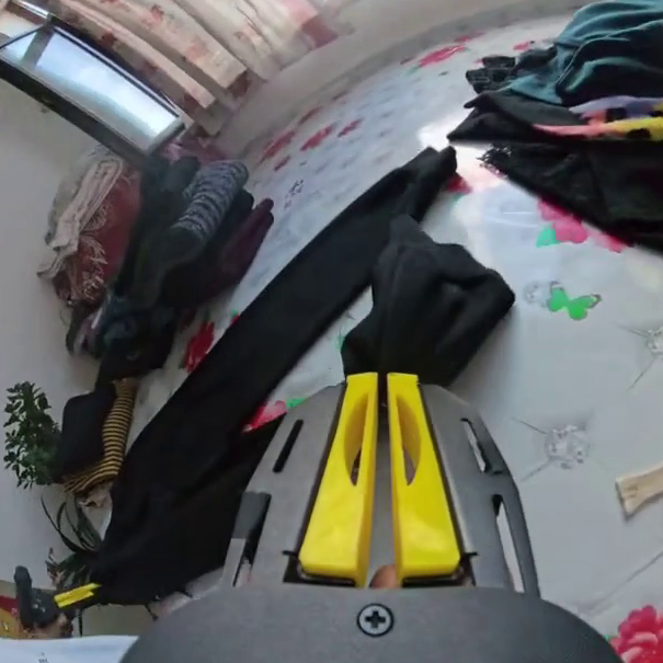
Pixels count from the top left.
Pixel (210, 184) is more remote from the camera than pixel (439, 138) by 4.4 in.
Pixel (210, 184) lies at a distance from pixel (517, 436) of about 29.7 in.
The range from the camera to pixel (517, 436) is 8.7 in.
